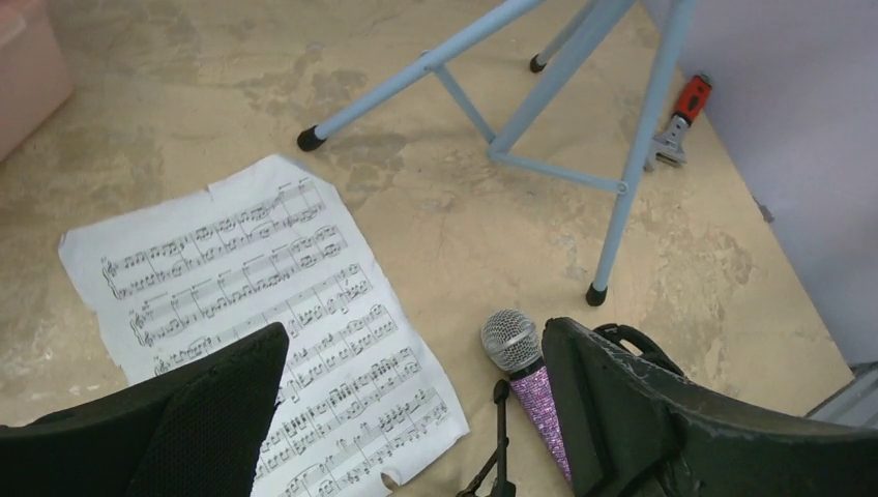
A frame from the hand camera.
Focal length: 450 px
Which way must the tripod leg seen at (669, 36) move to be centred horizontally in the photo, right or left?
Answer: left
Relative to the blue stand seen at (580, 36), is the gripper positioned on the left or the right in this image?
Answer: left
